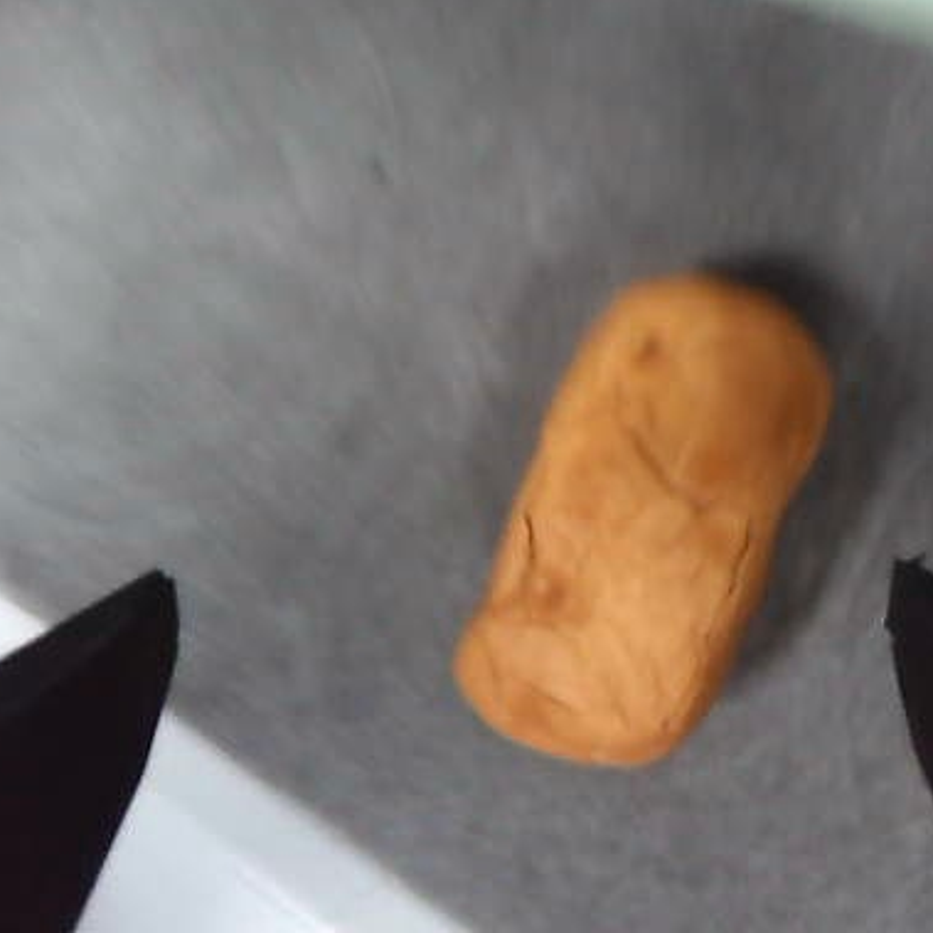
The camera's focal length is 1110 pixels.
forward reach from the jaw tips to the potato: 5.8 cm
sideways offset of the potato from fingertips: right: 1.9 cm
